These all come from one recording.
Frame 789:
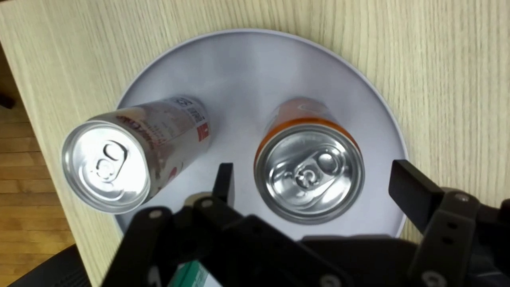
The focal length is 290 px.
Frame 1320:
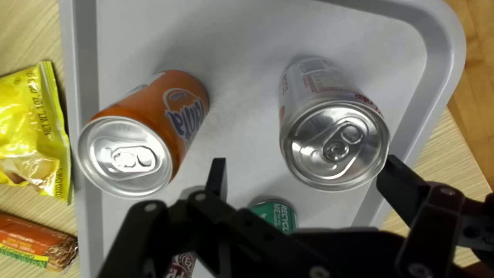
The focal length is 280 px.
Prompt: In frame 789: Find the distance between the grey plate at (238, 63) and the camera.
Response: approx. 9.3 inches

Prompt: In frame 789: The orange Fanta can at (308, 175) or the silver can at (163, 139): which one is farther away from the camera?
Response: the silver can

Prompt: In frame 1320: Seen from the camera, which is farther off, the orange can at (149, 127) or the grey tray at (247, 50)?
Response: the grey tray

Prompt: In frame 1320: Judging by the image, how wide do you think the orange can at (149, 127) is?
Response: approx. 2.1 inches

